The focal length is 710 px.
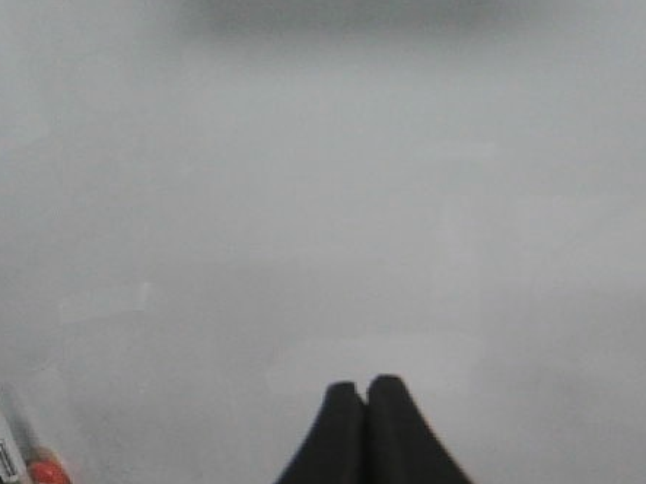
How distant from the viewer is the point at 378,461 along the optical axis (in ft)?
0.292

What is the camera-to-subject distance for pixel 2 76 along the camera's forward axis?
0.970ft

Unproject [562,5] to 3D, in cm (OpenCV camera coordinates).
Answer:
(5.8, -5.8, 17.0)

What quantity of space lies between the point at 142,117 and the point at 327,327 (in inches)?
3.95

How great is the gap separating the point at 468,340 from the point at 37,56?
0.192 m

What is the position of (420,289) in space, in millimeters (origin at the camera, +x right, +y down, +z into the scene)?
(31, 15, 228)

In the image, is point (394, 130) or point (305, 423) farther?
point (305, 423)

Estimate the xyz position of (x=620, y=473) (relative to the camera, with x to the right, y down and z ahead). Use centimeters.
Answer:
(9.1, 7.1, 21.6)

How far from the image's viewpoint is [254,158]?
24.2 centimetres

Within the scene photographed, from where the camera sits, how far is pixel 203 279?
0.280 metres

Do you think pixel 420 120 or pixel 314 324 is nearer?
pixel 420 120

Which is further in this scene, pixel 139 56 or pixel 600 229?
pixel 139 56

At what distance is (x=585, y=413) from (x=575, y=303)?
0.122ft

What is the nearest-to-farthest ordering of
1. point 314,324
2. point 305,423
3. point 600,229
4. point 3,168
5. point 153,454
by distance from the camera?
point 600,229, point 314,324, point 305,423, point 3,168, point 153,454

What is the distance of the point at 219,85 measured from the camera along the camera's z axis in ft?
0.776

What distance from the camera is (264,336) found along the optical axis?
10.84 inches

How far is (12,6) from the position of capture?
276 mm

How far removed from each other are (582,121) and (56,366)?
0.286 m

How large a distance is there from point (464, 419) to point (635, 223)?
0.303 feet

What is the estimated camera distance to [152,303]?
304 mm

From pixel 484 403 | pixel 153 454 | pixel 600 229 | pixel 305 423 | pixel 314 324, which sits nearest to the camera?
pixel 600 229

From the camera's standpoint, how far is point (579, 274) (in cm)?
19.7

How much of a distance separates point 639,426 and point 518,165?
8.6cm
